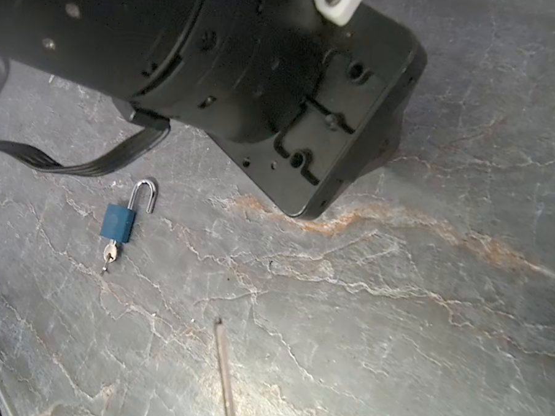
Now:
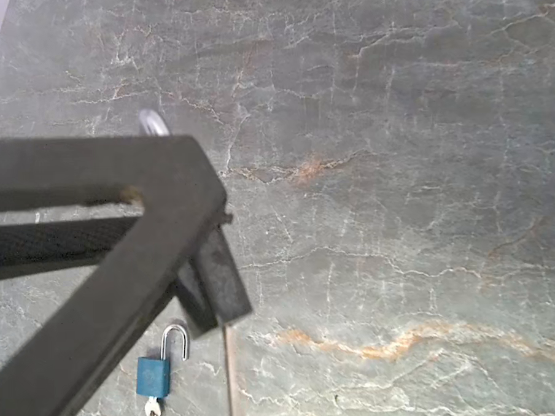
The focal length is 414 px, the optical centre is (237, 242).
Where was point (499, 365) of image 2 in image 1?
[424, 251]
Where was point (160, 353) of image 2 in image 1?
[128, 204]
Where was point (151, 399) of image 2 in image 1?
[111, 242]
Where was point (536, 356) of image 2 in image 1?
[460, 247]
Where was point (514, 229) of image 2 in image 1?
[473, 125]
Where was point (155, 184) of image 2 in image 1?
moved
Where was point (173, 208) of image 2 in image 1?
moved
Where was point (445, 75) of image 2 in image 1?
out of view
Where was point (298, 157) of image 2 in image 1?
hidden
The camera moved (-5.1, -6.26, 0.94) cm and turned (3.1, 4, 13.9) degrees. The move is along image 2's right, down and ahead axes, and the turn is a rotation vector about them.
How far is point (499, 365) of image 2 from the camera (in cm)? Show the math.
In image 1: (424, 251)
Lens distortion: small, but non-square pixels can throw off triangulation
Depth by eye ≈ 20.6 cm
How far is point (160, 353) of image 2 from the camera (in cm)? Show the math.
In image 1: (128, 204)
Lens distortion: small, but non-square pixels can throw off triangulation
Depth by eye ≈ 30.6 cm
